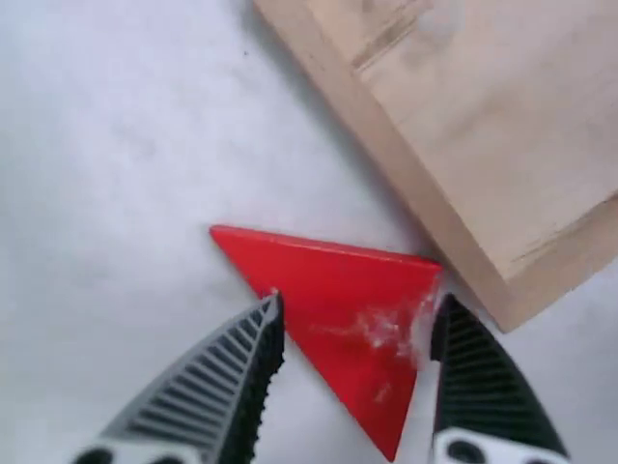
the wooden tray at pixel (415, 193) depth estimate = 13.6 cm
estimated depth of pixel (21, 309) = 14.9 cm
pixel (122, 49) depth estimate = 13.3 cm
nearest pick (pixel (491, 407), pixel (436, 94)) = pixel (491, 407)
